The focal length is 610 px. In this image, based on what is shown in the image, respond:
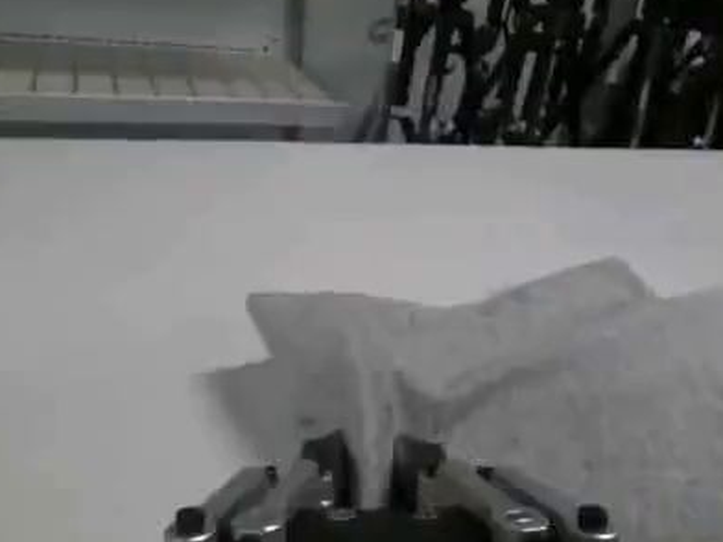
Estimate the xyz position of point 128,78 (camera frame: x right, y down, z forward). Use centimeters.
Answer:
(-38.7, -31.8, 100.7)

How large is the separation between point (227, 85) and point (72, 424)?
89.3cm

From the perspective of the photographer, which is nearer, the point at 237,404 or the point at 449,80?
the point at 237,404

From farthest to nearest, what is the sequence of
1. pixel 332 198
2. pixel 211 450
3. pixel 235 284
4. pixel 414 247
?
pixel 332 198
pixel 414 247
pixel 235 284
pixel 211 450

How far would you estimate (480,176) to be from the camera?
617 millimetres

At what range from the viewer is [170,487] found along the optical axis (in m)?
0.229

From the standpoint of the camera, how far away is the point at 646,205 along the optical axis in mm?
616

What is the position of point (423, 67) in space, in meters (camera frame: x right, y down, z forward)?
(0.124, -0.412, 1.265)

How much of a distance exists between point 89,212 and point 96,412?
0.209 meters

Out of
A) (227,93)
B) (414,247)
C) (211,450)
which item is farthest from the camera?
(227,93)

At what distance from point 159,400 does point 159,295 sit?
0.299ft

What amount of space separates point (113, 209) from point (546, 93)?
1.249 metres

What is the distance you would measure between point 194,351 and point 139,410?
0.162 ft

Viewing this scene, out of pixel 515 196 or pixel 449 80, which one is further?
pixel 449 80

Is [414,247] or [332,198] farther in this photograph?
[332,198]

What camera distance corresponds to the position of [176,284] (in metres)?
0.358

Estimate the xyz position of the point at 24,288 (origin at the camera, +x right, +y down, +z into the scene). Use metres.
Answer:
(-0.188, 0.010, 0.331)

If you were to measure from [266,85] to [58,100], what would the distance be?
0.357m

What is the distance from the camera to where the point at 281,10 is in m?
1.272

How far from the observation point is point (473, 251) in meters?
0.461

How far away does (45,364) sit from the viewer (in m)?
0.279

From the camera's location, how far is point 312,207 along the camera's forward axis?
1.599 ft

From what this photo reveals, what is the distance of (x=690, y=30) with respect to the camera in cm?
142.2
